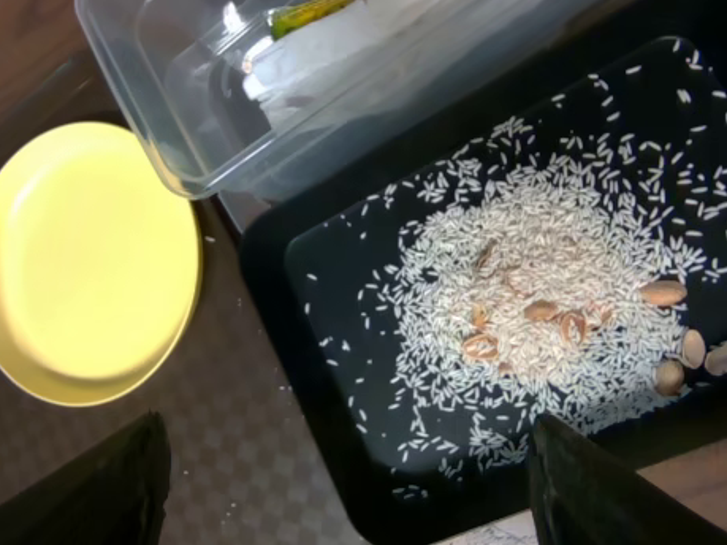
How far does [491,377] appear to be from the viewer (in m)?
0.28

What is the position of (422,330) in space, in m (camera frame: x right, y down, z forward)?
(0.032, 0.032, 0.289)

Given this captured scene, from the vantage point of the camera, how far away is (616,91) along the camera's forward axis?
270mm

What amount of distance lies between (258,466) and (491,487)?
0.14 metres

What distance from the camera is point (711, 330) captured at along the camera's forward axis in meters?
0.25

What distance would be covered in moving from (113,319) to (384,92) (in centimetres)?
23.1

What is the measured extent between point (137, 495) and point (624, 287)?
250mm

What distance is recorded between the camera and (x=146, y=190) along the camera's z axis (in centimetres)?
32.7

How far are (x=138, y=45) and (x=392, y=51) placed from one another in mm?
134

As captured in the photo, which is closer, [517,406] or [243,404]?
[517,406]

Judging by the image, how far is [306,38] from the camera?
0.27 m

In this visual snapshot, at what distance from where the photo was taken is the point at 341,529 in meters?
0.30

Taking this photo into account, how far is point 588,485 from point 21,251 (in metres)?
0.40

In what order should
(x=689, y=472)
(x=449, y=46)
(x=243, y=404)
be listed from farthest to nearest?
(x=243, y=404), (x=689, y=472), (x=449, y=46)

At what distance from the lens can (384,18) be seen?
0.27 meters

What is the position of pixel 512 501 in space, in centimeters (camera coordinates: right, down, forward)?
(7.5, 11.6, 26.2)

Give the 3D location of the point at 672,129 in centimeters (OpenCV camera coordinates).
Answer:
(15.5, -7.2, 26.2)

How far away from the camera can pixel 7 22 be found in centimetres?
37.8

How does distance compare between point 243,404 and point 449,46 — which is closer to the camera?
point 449,46

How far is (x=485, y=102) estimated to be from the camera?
27.2cm

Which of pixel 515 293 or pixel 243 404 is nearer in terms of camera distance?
pixel 515 293

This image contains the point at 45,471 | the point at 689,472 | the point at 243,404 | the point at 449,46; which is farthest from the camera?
the point at 45,471

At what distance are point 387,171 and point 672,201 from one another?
0.14 metres
